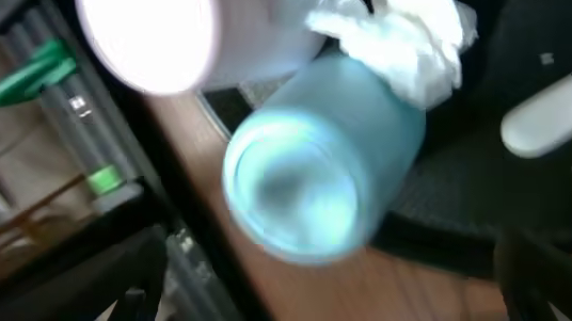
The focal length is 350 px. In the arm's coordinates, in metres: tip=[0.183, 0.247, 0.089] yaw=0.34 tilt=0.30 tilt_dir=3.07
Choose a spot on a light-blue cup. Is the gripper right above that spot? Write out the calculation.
Light-blue cup: pixel (310, 172)
Spot straight below the gripper: (341, 223)
Gap right in the image ≈ -0.010 m
Gap up in the image ≈ 0.015 m
Image right, in the arm's axes = (cos(yaw), sin(yaw)) = (cos(0.34), sin(0.34)) = (0.943, 0.333)
Image up, in the arm's axes = (-sin(yaw), cos(yaw)) = (-0.333, 0.943)
Move = gap right × image right + gap up × image up = -0.010 × (0.943, 0.333) + 0.015 × (-0.333, 0.943) = (-0.014, 0.011) m
Goal = tip + move = (0.183, 0.247) + (-0.014, 0.011) = (0.169, 0.258) m
Distance to move = √((-0.014)² + 0.011²) = 0.018 m
Lined up (within 0.02 m)? 0.018 < 0.02, so yes
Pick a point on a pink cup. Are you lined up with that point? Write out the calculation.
Pink cup: pixel (151, 11)
Spot straight below the gripper: (341, 223)
Gap right in the image ≈ -0.061 m
Gap up in the image ≈ 0.064 m
Image right, in the arm's axes = (cos(yaw), sin(yaw)) = (cos(0.34), sin(0.34)) = (0.943, 0.333)
Image up, in the arm's axes = (-sin(yaw), cos(yaw)) = (-0.333, 0.943)
Move = gap right × image right + gap up × image up = -0.061 × (0.943, 0.333) + 0.064 × (-0.333, 0.943) = (-0.079, 0.040) m
Goal = tip + move = (0.183, 0.247) + (-0.079, 0.040) = (0.104, 0.287) m
Distance to move = √((-0.079)² + 0.040²) = 0.089 m
Lined up (within 0.02 m)? 0.089 ≥ 0.02, so no
